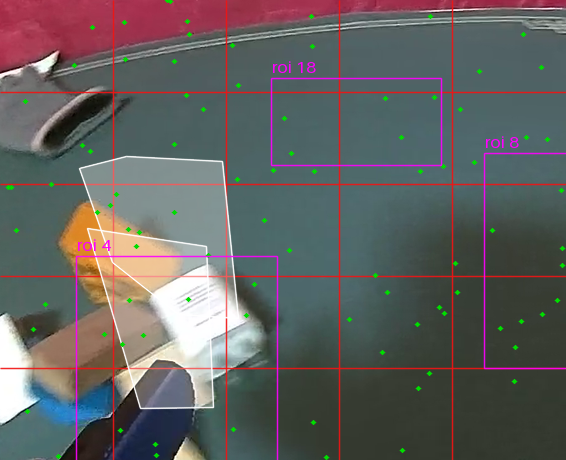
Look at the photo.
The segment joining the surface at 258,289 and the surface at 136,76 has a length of 31.1 cm.
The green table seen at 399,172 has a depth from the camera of 29.7 cm.
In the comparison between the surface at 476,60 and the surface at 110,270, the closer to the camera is the surface at 110,270.
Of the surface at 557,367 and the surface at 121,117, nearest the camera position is the surface at 557,367.
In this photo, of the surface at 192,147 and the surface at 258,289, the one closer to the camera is the surface at 258,289.
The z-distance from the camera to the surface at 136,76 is 46.8 cm.
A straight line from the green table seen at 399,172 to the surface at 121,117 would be 23.9 cm long.
